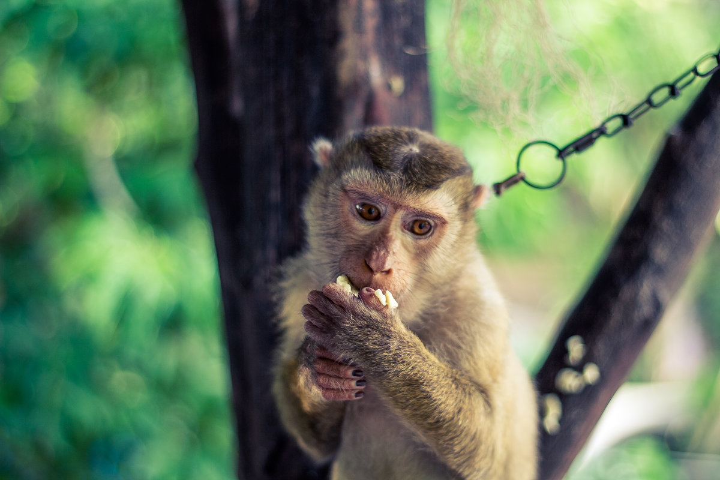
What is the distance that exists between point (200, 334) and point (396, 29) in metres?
3.57

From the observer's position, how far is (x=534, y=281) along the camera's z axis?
385 inches

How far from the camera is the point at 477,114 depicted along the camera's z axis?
96.7 inches

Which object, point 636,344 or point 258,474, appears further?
point 258,474

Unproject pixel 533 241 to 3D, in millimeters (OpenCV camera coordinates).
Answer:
(2005, 17, 6211)

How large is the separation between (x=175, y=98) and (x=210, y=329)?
7.31ft

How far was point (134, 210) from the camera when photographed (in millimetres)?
4730

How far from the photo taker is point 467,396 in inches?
65.3

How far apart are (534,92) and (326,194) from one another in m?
1.10

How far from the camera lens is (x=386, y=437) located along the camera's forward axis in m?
1.85

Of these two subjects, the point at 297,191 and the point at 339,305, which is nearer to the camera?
the point at 339,305

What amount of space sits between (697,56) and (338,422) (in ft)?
17.5

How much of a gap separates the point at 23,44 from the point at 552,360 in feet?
15.8

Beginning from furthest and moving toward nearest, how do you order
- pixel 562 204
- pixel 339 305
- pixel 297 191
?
1. pixel 562 204
2. pixel 297 191
3. pixel 339 305

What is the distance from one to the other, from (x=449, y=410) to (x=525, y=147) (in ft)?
2.93

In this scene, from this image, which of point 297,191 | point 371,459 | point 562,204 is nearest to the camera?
point 371,459

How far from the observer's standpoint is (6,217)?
195 inches

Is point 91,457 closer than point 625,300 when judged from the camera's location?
No

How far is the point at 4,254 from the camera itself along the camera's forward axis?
5016mm

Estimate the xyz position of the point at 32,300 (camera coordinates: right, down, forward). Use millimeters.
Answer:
(-2926, 543, 4801)

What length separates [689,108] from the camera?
196 centimetres

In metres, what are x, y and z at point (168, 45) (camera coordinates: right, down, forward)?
(-1.71, -1.74, 4.81)

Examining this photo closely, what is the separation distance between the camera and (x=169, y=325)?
4922 mm
